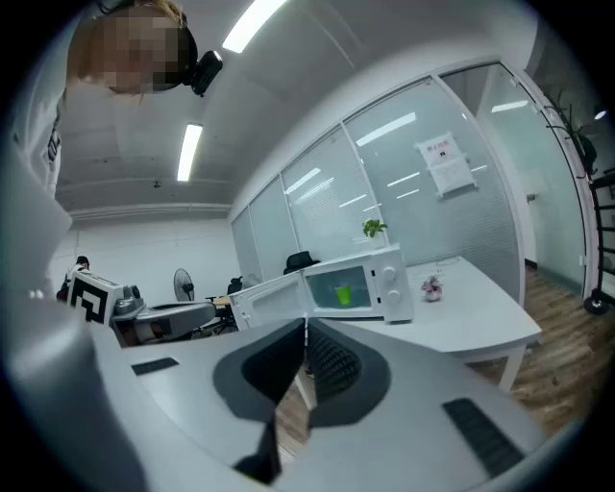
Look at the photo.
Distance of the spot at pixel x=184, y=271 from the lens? 2444 mm
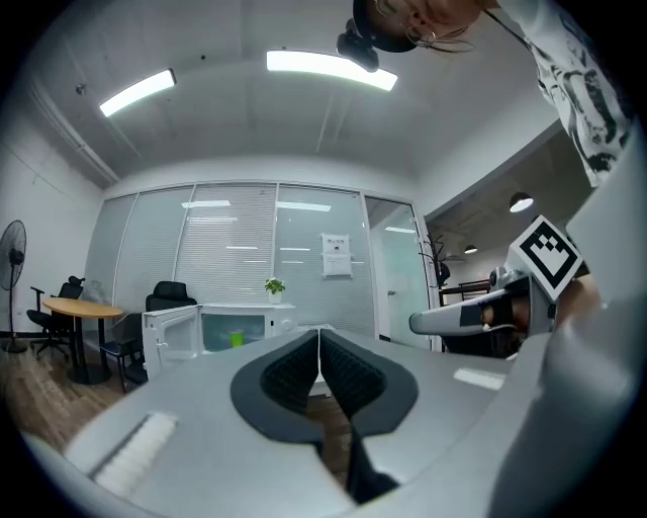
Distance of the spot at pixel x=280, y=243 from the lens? 1589 mm
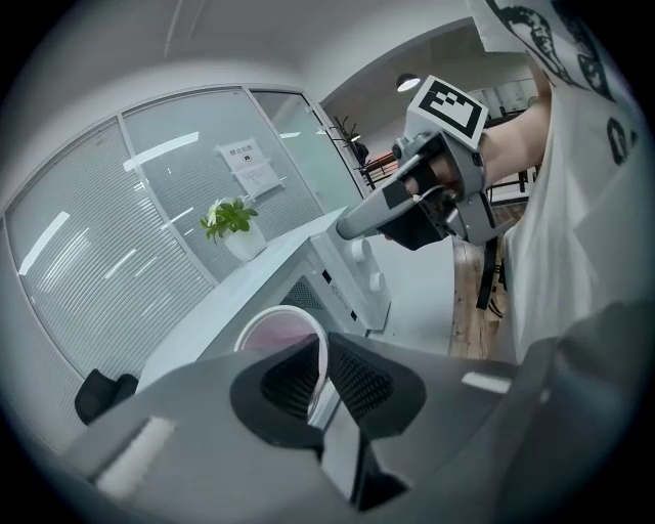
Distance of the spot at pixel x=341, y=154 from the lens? 1895 mm
